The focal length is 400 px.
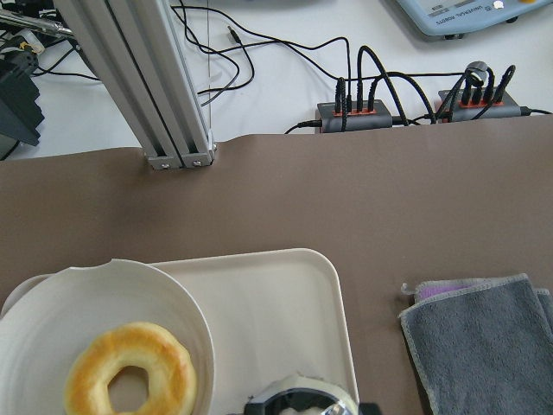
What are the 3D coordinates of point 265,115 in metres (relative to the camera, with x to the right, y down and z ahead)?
(-0.017, -0.132, 0.579)

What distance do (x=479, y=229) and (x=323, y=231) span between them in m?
0.152

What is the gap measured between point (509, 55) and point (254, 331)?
566 mm

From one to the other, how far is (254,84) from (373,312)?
390 millimetres

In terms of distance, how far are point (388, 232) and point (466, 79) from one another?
0.839ft

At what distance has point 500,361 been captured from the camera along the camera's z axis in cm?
33.4

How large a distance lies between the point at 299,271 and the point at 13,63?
46.7 centimetres

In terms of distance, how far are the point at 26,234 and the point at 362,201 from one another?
13.38 inches

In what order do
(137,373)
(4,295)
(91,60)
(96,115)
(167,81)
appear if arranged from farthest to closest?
(96,115) > (4,295) > (137,373) > (167,81) > (91,60)

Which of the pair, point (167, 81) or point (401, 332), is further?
point (401, 332)

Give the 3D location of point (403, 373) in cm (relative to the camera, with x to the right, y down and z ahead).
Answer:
(10.7, 14.3, 34.1)

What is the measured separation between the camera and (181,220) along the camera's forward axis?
40.1 centimetres

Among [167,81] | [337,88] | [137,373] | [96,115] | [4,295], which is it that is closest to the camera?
[167,81]

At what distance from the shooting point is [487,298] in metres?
0.353

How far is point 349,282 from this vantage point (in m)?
0.373

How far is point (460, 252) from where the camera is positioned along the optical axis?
381 mm

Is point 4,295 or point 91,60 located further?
point 4,295

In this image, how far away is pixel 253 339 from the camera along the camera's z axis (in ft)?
1.159

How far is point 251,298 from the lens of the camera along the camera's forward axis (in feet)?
1.205

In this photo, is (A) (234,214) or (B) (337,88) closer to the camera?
(A) (234,214)

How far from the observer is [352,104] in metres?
0.552

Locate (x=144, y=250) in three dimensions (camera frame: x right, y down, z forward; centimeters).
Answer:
(-12.9, 4.3, 38.9)

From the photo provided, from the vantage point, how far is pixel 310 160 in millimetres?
425
